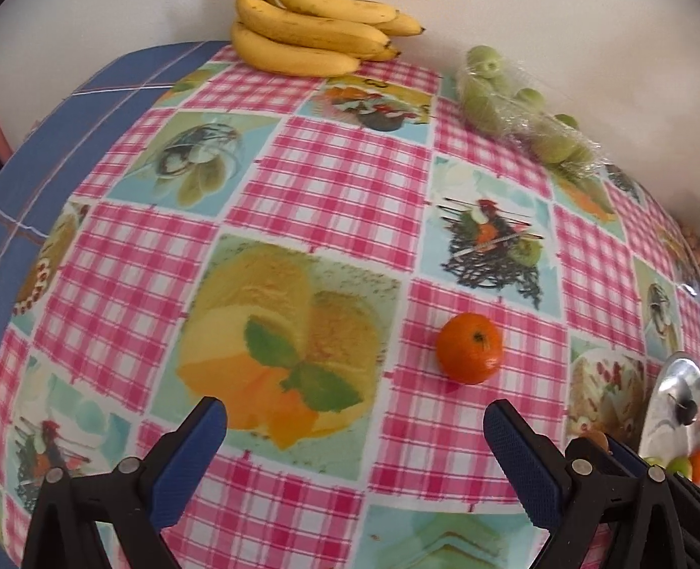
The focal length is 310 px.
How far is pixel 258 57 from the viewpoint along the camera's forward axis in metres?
0.27

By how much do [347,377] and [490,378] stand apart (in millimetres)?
85

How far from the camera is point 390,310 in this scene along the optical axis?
174 millimetres

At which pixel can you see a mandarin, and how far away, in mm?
(470, 348), 140 mm

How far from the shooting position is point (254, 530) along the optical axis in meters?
0.11

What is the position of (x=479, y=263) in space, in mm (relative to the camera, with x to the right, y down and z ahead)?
(87, -15, 197)

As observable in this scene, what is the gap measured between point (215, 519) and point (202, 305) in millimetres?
117

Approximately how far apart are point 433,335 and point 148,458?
0.494 feet

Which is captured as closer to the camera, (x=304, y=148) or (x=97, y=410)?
(x=97, y=410)

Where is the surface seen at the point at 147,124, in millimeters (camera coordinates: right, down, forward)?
(-199, -164, 230)

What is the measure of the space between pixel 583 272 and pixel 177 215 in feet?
1.05

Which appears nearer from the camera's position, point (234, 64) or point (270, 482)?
point (270, 482)

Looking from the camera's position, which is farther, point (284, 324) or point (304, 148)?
point (304, 148)

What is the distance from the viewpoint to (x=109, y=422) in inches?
4.80

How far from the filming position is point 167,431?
12.8cm

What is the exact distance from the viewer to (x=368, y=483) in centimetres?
13.0

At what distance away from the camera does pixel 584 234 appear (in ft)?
0.76

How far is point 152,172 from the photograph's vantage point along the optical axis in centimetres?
20.1
